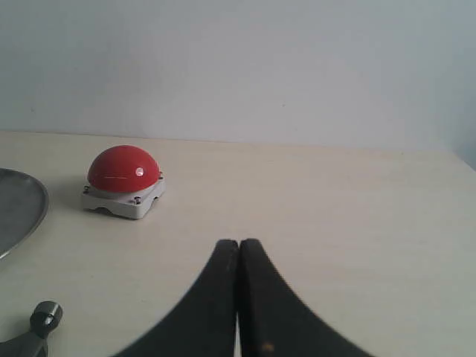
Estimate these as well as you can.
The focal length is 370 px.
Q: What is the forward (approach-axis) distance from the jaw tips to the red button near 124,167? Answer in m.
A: around 0.328 m
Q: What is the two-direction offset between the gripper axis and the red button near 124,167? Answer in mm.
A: 137 mm left, 90 mm down
